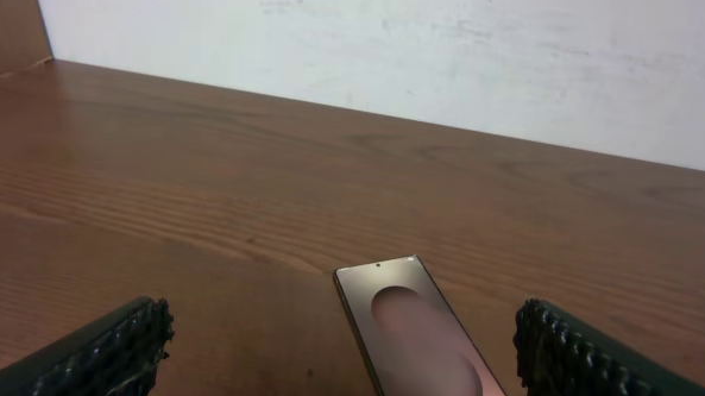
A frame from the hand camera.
**In a straight line, how far is the phone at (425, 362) from the fingertips? Report lengths in inches.**
~7.3 inches

